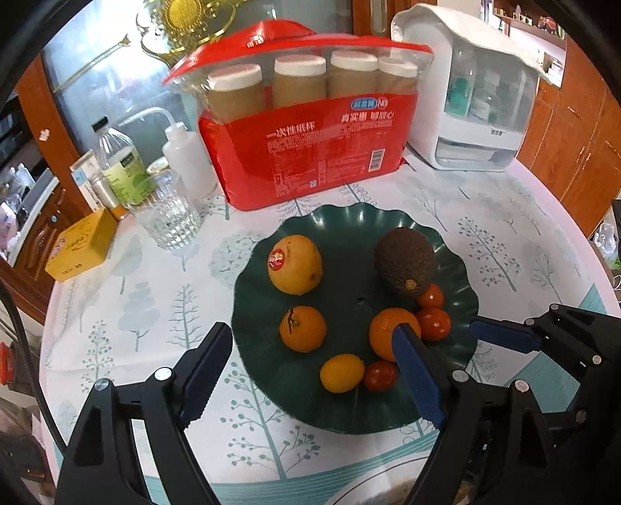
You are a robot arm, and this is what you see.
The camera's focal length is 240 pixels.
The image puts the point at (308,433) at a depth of 0.17 metres.
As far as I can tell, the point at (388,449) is 0.15 metres from the camera.
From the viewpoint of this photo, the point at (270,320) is 0.22 metres away.
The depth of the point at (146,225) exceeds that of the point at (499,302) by 0.04 metres.
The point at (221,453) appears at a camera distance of 0.16 metres.
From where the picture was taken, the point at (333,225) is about 0.27 metres away.
